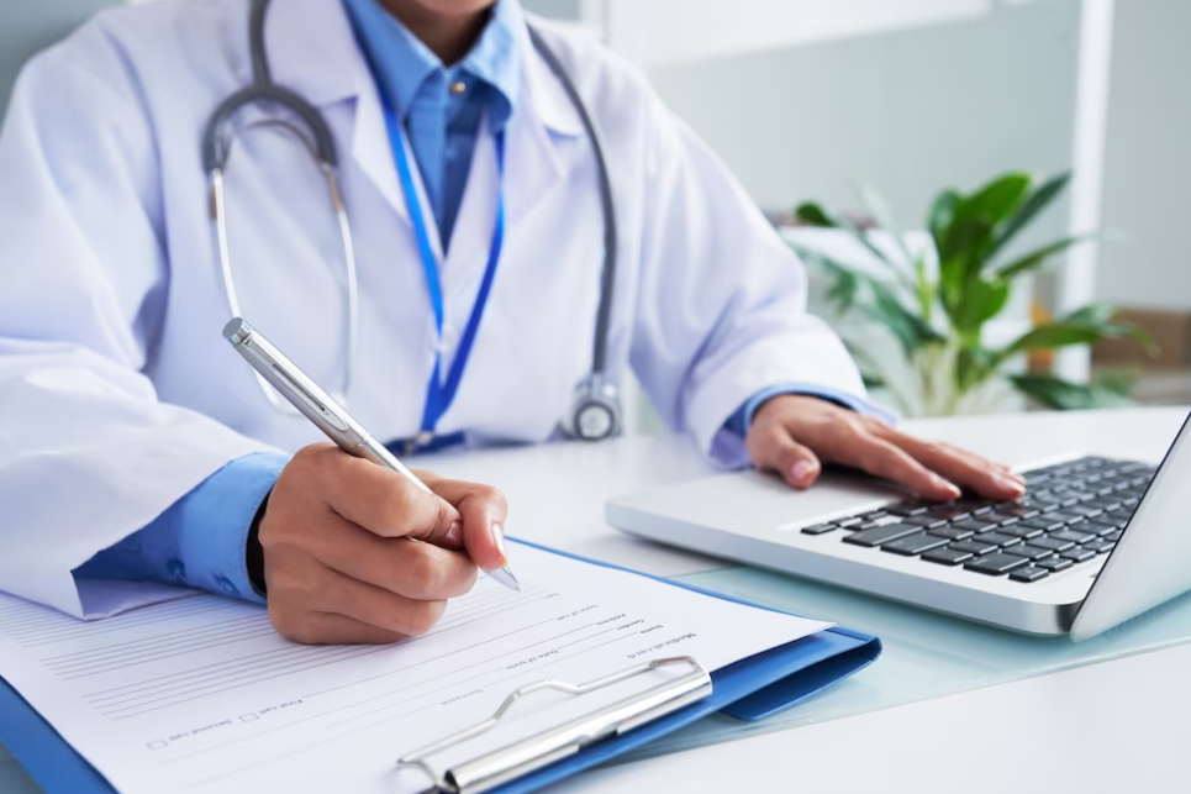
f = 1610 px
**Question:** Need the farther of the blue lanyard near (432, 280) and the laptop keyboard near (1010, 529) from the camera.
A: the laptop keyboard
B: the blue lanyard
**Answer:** B

